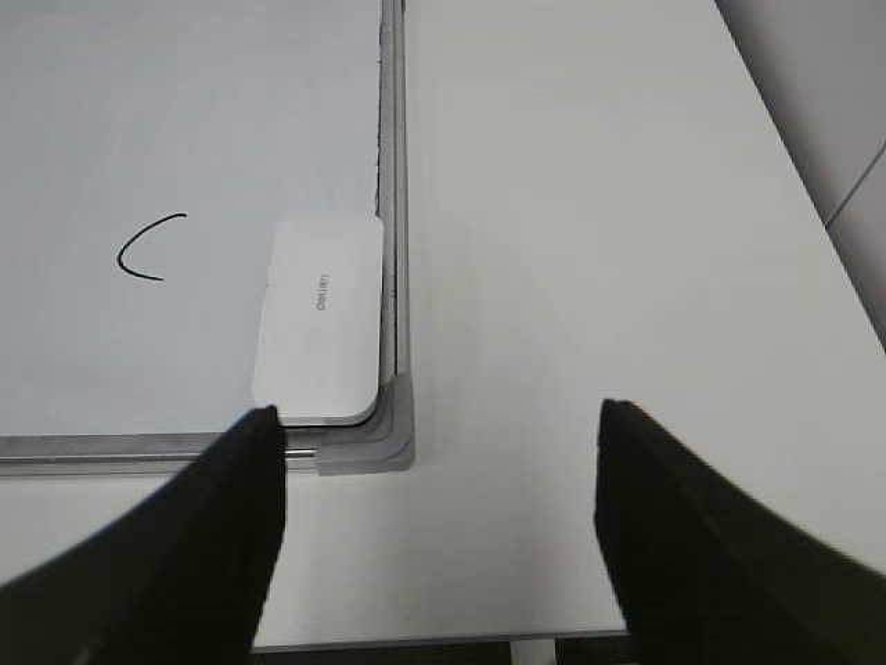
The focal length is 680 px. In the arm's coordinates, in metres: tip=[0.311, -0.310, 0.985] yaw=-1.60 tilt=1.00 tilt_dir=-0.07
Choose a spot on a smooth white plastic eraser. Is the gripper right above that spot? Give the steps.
Smooth white plastic eraser: pixel (323, 316)
Where the gripper would land: (409, 628)
Gap right in the image ≈ -0.046 m
Gap up in the image ≈ 0.145 m
Image right, in the arm's axes = (cos(yaw), sin(yaw)) = (cos(-1.60), sin(-1.60)) = (-0.029, -1.000)
Image up, in the arm's axes = (-sin(yaw), cos(yaw)) = (1.000, -0.029)
Move = gap right × image right + gap up × image up = -0.046 × (-0.029, -1.000) + 0.145 × (1.000, -0.029) = (0.146, 0.042) m
Target = tip + move = (0.311, -0.310) + (0.146, 0.042) = (0.457, -0.268) m
Distance to move = √(0.146² + 0.042²) = 0.152 m
Lined up (within 0.02 m)? 0.152 ≥ 0.02, so no
